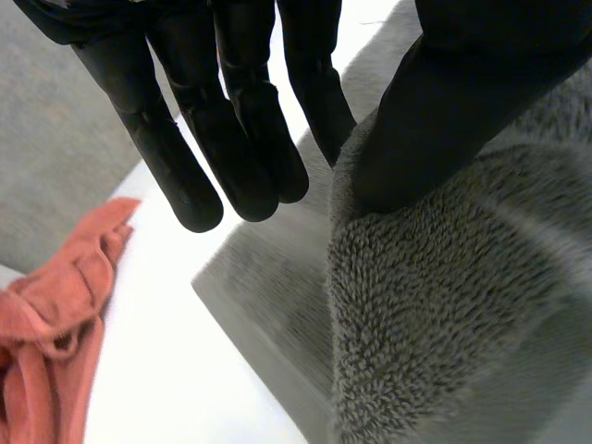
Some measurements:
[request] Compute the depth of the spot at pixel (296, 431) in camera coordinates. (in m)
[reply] 0.190
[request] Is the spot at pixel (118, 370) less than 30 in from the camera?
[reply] yes
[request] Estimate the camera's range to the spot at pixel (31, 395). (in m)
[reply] 0.324
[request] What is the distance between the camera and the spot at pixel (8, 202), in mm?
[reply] 583
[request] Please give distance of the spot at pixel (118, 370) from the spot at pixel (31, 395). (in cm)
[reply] 8.8
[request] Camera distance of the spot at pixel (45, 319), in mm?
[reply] 345
